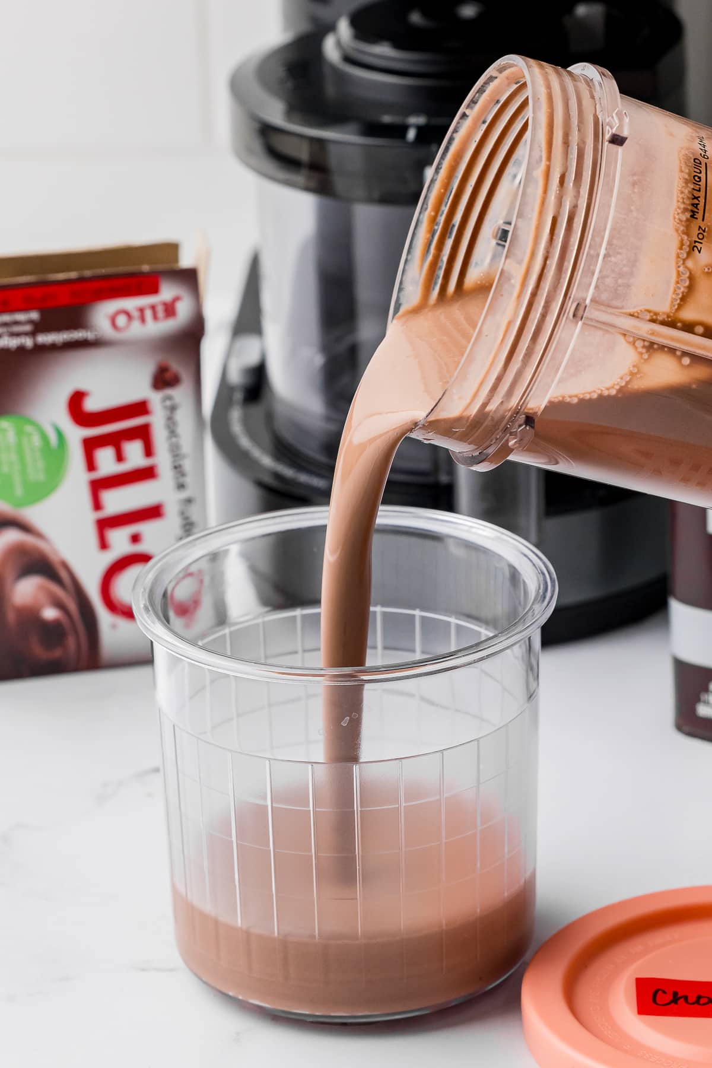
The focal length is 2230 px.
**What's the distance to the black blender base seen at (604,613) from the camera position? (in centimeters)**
72.7 centimeters

